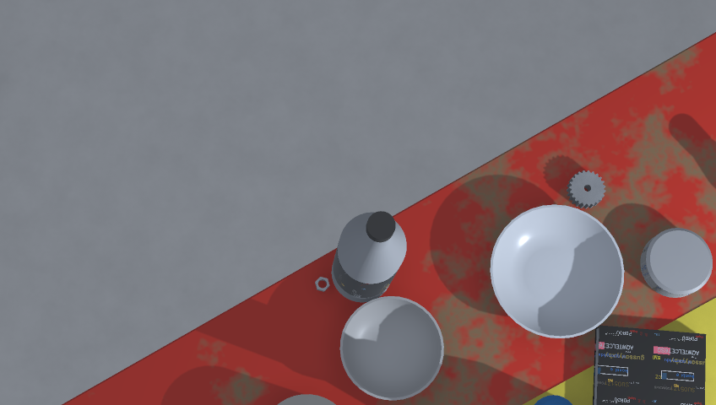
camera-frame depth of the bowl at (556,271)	1.71 meters
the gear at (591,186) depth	1.72 meters
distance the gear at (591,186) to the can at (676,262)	0.14 meters
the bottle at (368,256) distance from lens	1.48 meters
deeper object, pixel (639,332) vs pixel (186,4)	pixel (186,4)
